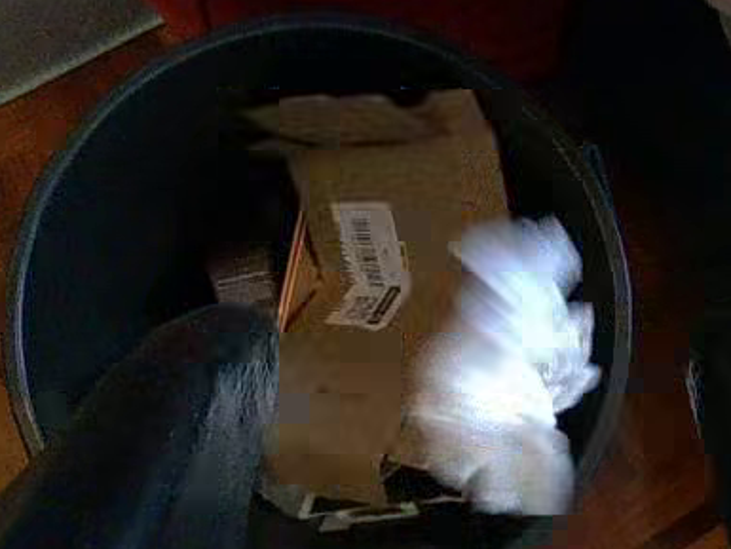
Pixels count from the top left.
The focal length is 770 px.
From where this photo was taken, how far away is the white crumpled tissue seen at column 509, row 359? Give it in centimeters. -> 38.0 cm
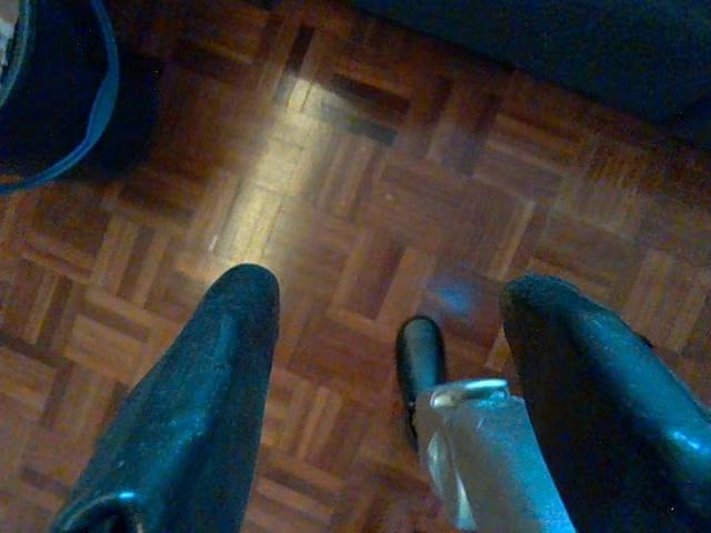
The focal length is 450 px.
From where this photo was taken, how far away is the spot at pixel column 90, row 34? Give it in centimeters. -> 48.1 cm
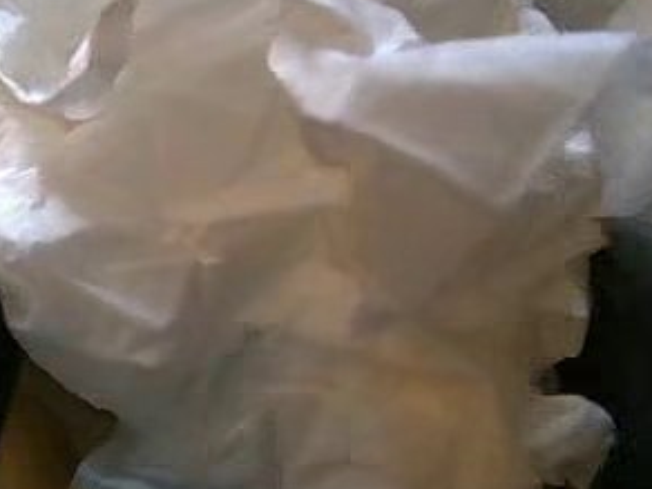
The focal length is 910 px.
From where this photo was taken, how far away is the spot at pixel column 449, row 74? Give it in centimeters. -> 7.3 cm
